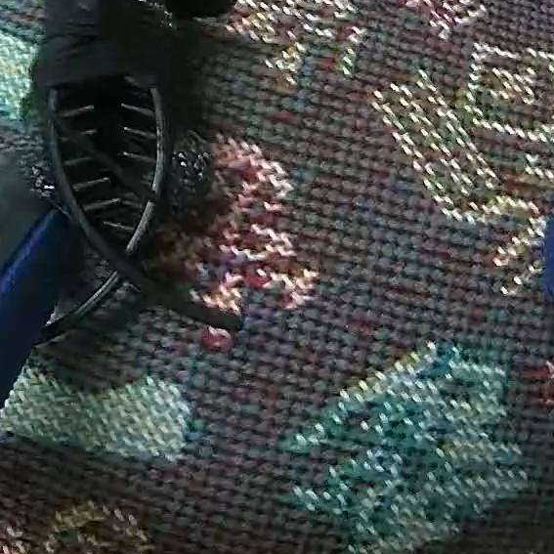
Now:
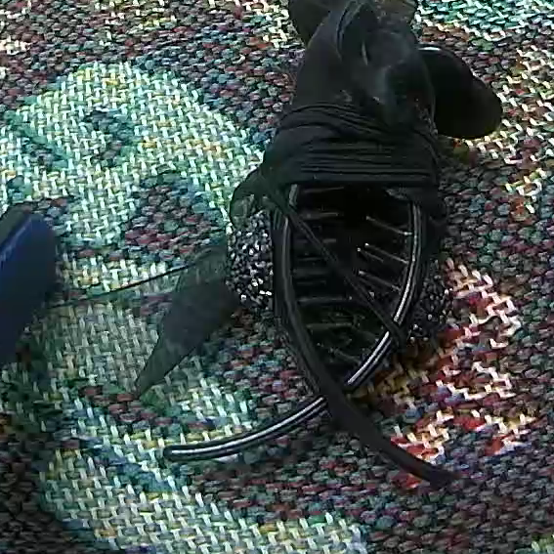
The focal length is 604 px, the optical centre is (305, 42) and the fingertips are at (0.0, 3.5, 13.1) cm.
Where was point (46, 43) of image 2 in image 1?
out of view
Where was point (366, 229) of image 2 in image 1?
[123, 115]
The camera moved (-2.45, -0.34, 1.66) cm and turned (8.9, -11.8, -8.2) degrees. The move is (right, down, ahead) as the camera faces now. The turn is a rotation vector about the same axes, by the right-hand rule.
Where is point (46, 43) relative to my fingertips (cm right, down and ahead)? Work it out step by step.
Same point in image 1: out of view, so can't triangulate
Estimated depth ≈ 13.8 cm
Right of the camera ≈ -6.3 cm
Down from the camera ≈ 0.0 cm
From the fingertips = (right, down, depth) − fingertips = (-6.3, 0.0, 13.8) − (0.0, 3.5, 13.1) = (-6.3, -3.5, 0.7) cm
Is that point where the fingertips would close? no
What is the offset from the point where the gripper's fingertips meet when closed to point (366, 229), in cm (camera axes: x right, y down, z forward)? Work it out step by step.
Same point in image 1: (123, 115)
Lens distortion: too large to triangulate
Estimated depth ≈ 9.5 cm
Right of the camera = (x − centre x) × depth / focal length = (366 − 305) × 9.5 / 604 = 1.0 cm
Down from the camera = (y − centre y) × depth / focal length = (229 − 42) × 9.5 / 604 = 2.9 cm
From the fingertips = (right, down, depth) − fingertips = (1.0, 2.9, 9.5) − (0.0, 3.5, 13.1) = (1.0, -0.6, -3.6) cm
Is that point where the fingertips would close? maybe
